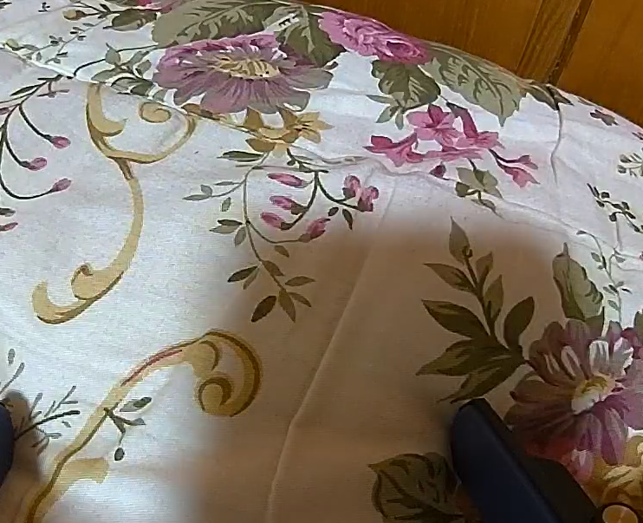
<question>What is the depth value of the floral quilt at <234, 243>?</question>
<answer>11.4 cm</answer>
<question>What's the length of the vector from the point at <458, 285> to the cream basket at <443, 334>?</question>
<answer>cream basket not found</answer>
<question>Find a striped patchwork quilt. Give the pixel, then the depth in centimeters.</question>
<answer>no striped patchwork quilt visible</answer>
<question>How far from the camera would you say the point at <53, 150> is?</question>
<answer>12.3 cm</answer>
